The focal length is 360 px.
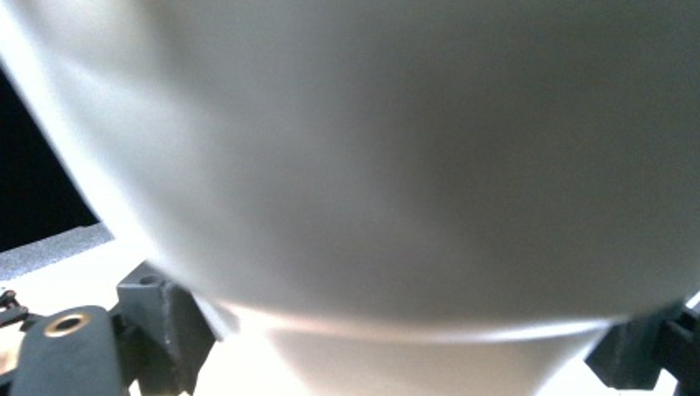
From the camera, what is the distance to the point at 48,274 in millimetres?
482

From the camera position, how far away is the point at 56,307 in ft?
1.440

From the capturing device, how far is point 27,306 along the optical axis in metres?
0.437

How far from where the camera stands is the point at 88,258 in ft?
1.675

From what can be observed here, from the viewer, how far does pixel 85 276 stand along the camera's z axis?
0.482 m
